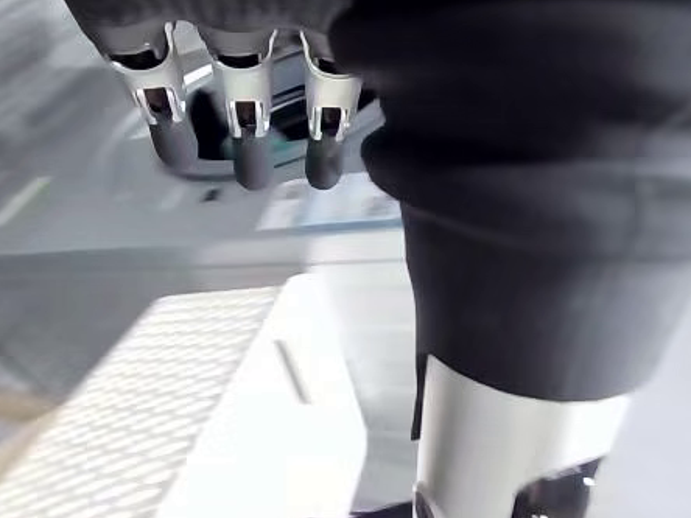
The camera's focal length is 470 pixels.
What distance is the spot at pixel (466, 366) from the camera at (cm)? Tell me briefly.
7 centimeters or so.
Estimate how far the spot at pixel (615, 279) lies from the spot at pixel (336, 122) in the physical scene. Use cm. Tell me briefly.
It's about 11 centimeters.
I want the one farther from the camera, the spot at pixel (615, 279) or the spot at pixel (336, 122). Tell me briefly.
The spot at pixel (336, 122) is deeper.
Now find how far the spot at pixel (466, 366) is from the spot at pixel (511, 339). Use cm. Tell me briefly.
approx 1 centimeter
